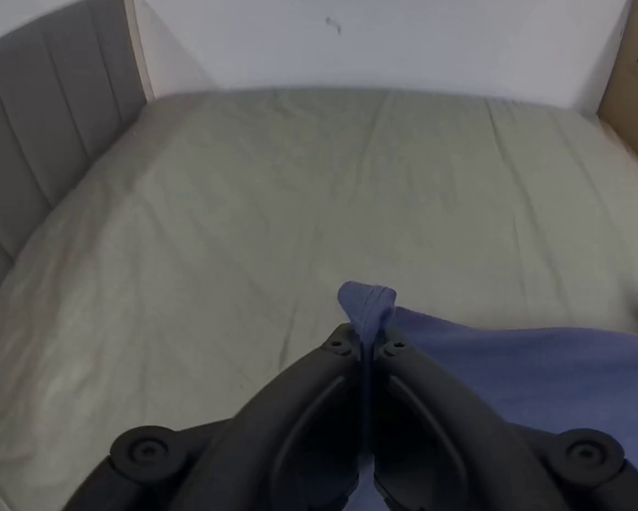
Question: depth from camera for the spot at pixel [489, 201]
Answer in centimeters.
Answer: 45.4 centimetres

Question: depth from camera for the spot at pixel [215, 25]
Answer in centimeters.
Answer: 66.8 centimetres

Question: depth from camera for the spot at pixel [315, 198]
Answer in centimeters.
Answer: 47.9 centimetres

